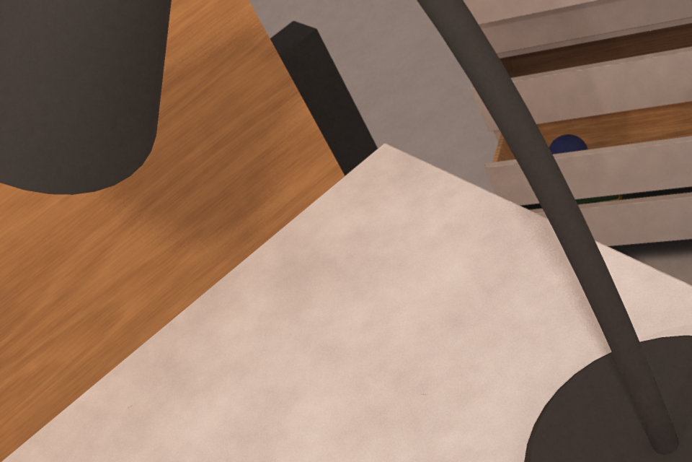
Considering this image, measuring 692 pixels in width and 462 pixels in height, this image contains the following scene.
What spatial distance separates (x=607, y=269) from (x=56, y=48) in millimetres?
218

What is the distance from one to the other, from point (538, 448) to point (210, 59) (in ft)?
1.508

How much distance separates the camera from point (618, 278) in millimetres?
582

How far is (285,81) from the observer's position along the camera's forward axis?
34.69 inches

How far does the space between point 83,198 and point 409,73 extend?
171.5 centimetres

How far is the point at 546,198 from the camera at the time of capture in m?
0.377

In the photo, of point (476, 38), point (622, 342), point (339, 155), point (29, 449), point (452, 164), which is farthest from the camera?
point (452, 164)

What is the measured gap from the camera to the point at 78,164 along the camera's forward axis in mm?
363

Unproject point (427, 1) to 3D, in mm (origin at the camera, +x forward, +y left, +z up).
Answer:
(331, -26, 72)

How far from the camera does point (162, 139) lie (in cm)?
83.7

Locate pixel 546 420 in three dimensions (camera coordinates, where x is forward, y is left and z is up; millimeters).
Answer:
(508, -97, -92)

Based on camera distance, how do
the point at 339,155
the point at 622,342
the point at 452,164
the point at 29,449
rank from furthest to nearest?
the point at 452,164 > the point at 339,155 > the point at 29,449 > the point at 622,342

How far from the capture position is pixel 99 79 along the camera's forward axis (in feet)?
1.135

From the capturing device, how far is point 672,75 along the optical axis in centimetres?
156.1

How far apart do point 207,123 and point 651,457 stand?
496mm

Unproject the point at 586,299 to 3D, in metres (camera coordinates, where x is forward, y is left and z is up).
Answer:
(0.580, -0.133, -0.038)

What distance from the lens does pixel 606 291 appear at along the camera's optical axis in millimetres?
406

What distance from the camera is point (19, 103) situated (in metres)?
0.343

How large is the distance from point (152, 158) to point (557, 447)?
17.95 inches

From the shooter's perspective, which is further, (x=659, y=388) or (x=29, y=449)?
(x=29, y=449)

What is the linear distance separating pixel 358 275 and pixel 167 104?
0.815 ft

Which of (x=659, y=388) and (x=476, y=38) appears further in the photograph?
(x=659, y=388)
